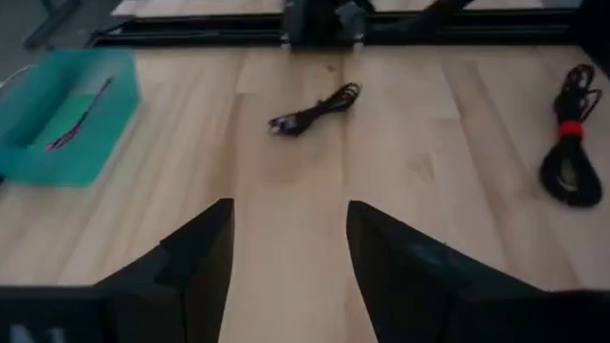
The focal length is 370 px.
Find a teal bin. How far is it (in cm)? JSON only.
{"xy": [53, 114], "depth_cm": 48.4}
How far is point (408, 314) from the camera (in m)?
0.07
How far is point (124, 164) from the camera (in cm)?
42.2
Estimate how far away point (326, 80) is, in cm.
50.0
